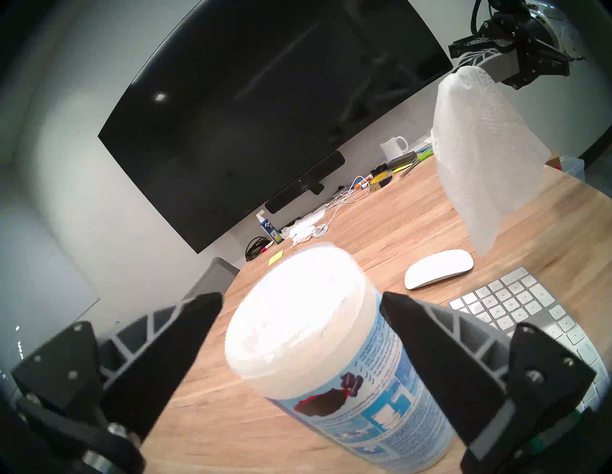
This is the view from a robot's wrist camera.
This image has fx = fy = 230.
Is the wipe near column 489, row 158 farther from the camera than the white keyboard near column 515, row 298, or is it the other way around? the white keyboard
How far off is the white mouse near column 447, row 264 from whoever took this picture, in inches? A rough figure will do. 14 in
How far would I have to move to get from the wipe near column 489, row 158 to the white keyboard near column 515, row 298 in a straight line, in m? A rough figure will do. 0.18 m
